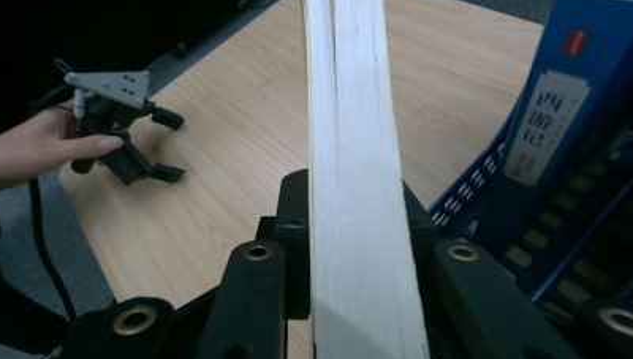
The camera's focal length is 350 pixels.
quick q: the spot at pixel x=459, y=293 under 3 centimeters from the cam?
nope
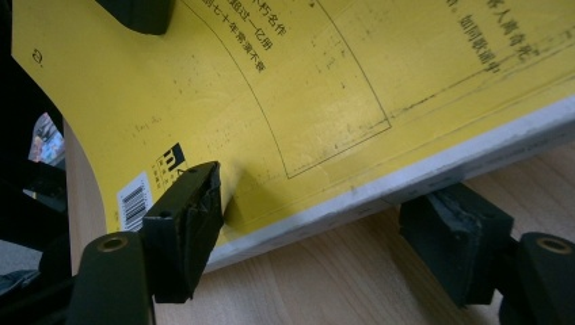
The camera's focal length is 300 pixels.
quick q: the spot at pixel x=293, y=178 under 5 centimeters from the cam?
nope
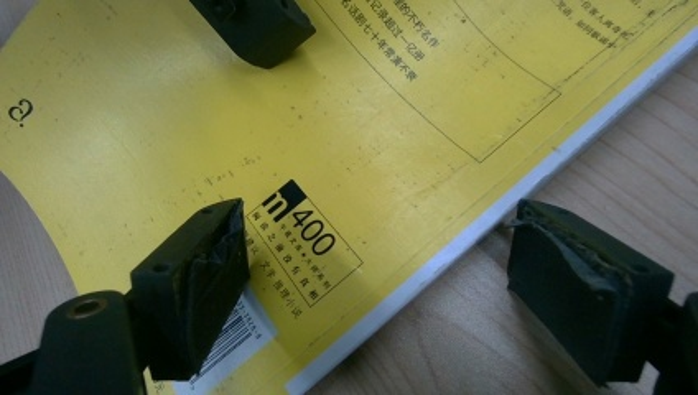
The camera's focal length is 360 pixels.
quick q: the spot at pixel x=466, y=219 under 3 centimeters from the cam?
nope
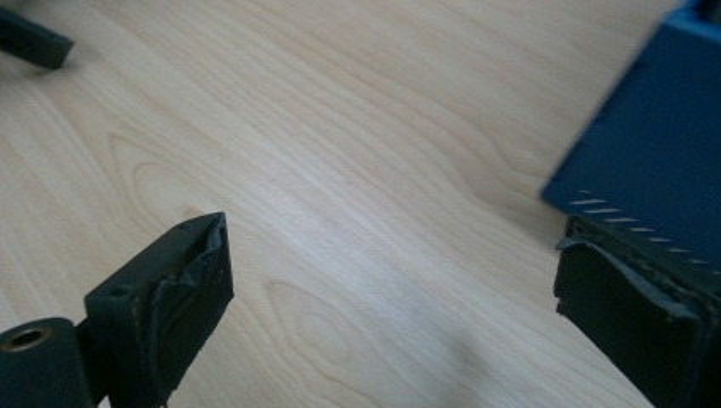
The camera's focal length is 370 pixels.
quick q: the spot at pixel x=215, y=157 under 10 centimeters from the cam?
nope
